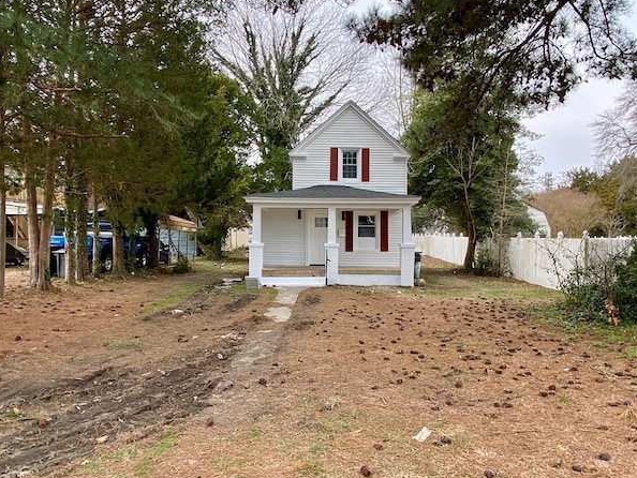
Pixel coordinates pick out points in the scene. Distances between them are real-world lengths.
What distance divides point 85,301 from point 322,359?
720 cm

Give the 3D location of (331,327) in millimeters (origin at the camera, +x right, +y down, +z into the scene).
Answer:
(205, 1357, 7770)

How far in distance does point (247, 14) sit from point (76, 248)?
42.9ft

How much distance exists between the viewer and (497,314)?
9.20 meters

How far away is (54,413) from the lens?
411 centimetres

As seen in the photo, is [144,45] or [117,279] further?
[117,279]

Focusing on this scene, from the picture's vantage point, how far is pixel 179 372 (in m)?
5.27

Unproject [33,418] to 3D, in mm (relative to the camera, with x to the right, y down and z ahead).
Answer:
(-2246, 1417, 3987)

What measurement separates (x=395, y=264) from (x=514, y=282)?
381 centimetres

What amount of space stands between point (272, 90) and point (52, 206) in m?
16.3

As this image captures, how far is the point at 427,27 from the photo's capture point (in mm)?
6543

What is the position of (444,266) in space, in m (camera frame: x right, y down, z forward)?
(5.96, 1.29, 23.96)

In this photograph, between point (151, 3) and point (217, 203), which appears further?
point (217, 203)

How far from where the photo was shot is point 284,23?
2534 centimetres

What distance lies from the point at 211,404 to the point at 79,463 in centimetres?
122

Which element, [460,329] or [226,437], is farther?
[460,329]

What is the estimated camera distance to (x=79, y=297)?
11.4 metres

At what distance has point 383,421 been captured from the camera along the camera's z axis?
3.71 metres

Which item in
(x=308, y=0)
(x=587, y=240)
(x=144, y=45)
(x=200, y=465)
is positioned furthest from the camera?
(x=587, y=240)

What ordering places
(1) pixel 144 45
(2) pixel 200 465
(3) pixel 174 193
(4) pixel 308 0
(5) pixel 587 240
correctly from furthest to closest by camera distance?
(3) pixel 174 193 → (5) pixel 587 240 → (1) pixel 144 45 → (4) pixel 308 0 → (2) pixel 200 465

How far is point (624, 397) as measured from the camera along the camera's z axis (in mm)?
4289

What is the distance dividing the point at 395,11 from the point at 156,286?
10.3 metres

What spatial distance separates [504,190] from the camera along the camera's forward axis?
58.5 ft
